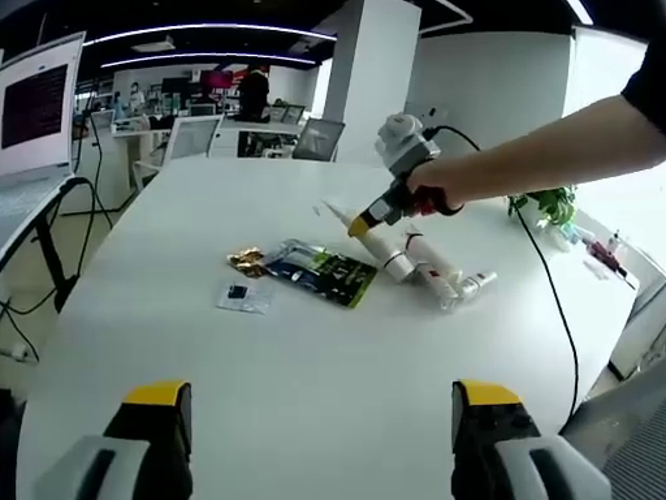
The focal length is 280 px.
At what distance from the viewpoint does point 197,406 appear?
0.616ft

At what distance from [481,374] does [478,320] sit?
0.344 ft

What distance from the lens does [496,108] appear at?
92.00 inches

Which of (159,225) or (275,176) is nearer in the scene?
(159,225)

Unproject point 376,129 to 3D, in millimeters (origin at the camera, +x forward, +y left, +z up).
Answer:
(2884, -498, 1366)

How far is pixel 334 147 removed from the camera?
211.4 centimetres

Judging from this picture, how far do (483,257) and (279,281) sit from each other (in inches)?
18.23

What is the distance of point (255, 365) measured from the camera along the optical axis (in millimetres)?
243

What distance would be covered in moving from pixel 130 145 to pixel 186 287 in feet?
8.303

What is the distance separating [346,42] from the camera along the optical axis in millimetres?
2503

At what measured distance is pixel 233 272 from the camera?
36.7cm

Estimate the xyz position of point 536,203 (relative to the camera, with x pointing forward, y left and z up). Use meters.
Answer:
(0.832, -0.782, 0.185)

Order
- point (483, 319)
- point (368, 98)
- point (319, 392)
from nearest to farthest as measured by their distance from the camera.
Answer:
point (319, 392), point (483, 319), point (368, 98)

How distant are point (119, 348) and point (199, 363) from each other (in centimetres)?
9.8

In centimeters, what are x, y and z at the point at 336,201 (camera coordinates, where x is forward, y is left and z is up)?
(69.8, -0.9, 12.5)

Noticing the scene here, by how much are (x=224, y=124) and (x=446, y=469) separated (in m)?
2.948

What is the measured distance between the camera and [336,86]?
109.86 inches

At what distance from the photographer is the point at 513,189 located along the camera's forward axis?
0.878ft

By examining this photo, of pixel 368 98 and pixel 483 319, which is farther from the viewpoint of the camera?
pixel 368 98

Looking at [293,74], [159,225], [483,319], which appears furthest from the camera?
[293,74]

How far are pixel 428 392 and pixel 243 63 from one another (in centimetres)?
661.9

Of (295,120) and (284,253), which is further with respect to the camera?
(295,120)

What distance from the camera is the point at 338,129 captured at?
2129 millimetres
